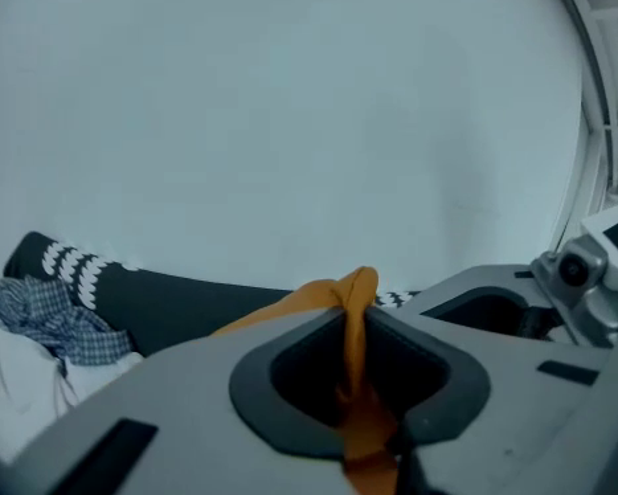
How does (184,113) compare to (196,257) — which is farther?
(196,257)

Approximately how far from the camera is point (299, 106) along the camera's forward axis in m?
0.309

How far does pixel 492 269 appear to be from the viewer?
0.096 meters

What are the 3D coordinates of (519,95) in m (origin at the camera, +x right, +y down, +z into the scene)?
(0.703, -0.502, 0.312)

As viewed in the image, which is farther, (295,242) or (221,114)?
(295,242)

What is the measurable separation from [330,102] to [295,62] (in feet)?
0.326

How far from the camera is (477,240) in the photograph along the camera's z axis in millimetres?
526

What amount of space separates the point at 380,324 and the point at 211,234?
38.0 cm

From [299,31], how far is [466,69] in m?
0.439

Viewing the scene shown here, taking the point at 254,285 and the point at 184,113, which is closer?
the point at 184,113

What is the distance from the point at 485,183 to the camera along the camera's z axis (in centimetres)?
43.9

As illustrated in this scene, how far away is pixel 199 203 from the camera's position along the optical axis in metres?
0.360

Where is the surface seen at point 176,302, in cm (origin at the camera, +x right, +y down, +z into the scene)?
(-26.0, 11.2, 37.3)

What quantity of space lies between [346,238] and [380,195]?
4.95 inches

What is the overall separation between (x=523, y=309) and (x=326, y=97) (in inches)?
16.00

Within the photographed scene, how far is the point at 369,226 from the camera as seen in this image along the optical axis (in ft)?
1.434

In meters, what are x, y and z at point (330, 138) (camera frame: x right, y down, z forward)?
(0.034, -0.207, 0.342)

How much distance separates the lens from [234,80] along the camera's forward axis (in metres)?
0.274

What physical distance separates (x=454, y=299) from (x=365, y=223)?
13.65 inches

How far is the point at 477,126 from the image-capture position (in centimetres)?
35.6

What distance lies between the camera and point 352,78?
0.292 meters
